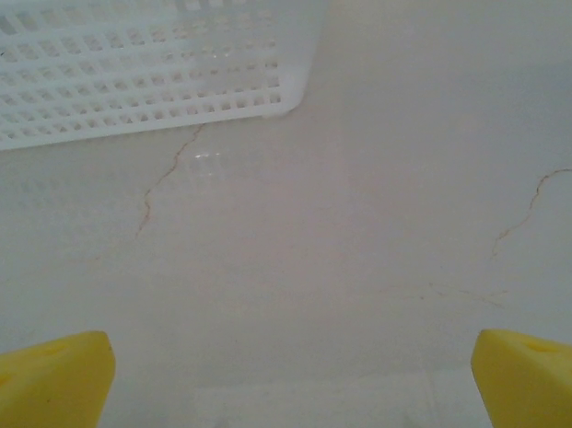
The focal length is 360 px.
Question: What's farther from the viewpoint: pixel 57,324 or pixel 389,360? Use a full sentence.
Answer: For pixel 57,324 versus pixel 389,360, the deeper object is pixel 57,324.

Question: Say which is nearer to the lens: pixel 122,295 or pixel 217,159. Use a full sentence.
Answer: In the depth comparison of pixel 122,295 and pixel 217,159, the closer one is pixel 122,295.

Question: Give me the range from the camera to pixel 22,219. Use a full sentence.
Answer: The distance between the camera and pixel 22,219 comes out to 8.2 inches.

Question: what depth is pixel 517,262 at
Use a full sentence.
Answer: Pixel 517,262 lies at roughly 6.5 inches from the camera.

